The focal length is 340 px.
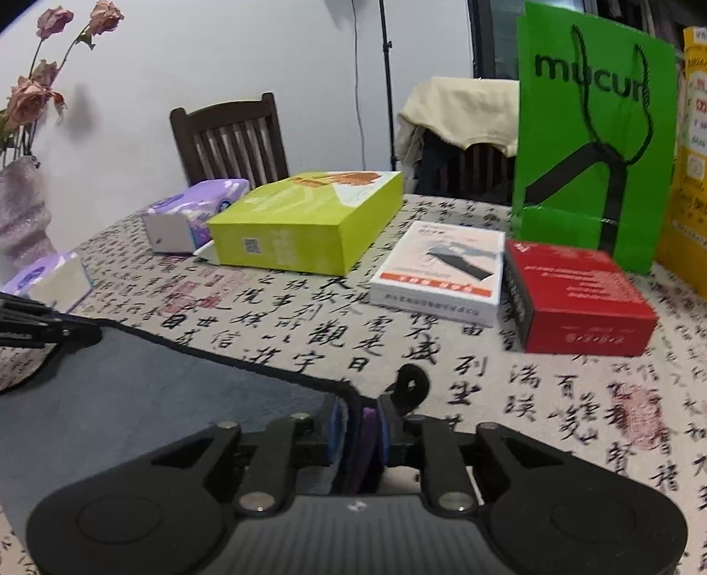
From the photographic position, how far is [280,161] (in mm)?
1116

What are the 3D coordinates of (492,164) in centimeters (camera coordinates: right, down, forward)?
(47.9, -43.8, 105.7)

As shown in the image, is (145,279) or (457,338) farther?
(145,279)

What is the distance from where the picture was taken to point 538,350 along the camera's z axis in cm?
19.9

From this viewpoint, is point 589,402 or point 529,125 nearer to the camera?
point 589,402

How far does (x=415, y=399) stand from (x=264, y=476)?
123 millimetres

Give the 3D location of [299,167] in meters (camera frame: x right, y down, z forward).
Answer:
(-0.217, -0.484, 1.289)

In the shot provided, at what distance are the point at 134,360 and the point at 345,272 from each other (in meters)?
0.195

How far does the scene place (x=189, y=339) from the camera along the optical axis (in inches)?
9.72

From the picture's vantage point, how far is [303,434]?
89 millimetres

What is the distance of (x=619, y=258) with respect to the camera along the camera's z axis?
28.5 centimetres

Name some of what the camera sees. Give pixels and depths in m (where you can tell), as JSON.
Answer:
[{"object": "green bag", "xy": [589, 130], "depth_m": 0.241}, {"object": "white box", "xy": [443, 277], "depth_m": 0.252}, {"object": "vase", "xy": [16, 212]}, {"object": "red box", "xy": [580, 299], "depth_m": 0.192}]

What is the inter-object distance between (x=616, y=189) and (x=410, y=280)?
243 millimetres

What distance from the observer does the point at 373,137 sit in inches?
60.19

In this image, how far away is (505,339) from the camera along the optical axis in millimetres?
216

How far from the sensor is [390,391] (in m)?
0.187

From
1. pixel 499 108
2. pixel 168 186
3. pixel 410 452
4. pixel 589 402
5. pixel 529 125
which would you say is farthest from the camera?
pixel 499 108

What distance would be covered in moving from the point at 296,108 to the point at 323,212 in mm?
1127
